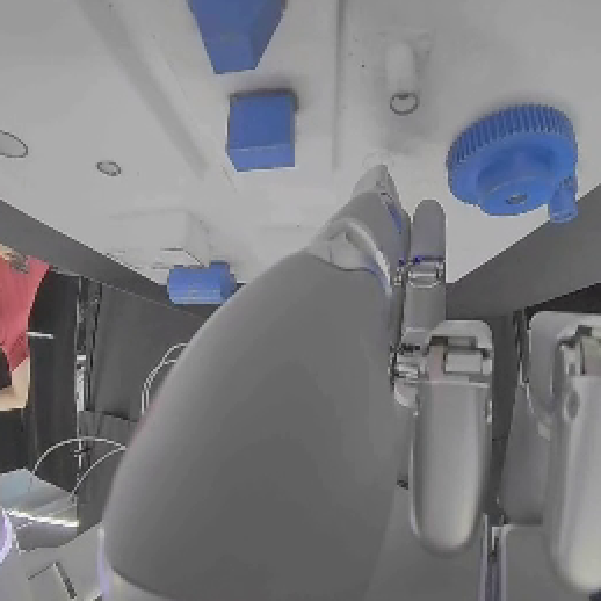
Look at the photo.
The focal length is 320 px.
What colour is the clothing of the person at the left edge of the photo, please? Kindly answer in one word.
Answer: Red
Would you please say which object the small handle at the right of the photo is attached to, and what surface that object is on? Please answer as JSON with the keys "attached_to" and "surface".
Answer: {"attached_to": "round ridged wheel", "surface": "pale panel"}
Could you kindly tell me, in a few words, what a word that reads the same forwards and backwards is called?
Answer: A palindrome
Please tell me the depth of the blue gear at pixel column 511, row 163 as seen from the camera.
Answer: Around 100mm
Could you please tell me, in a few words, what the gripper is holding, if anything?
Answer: It doesn't appear to hold anything
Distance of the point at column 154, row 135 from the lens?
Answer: Around 115mm
